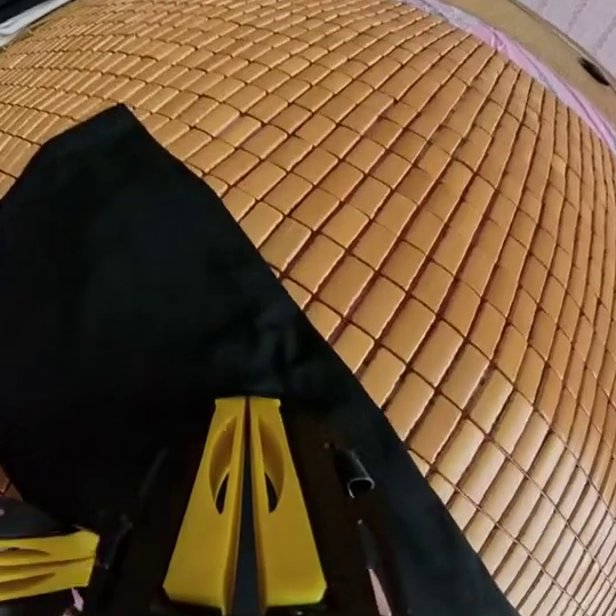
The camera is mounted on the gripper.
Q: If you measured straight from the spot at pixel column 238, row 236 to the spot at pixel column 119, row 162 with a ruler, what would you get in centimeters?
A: 11.9 cm
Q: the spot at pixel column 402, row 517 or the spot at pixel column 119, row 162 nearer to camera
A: the spot at pixel column 402, row 517
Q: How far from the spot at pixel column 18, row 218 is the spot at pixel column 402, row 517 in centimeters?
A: 34.3 cm
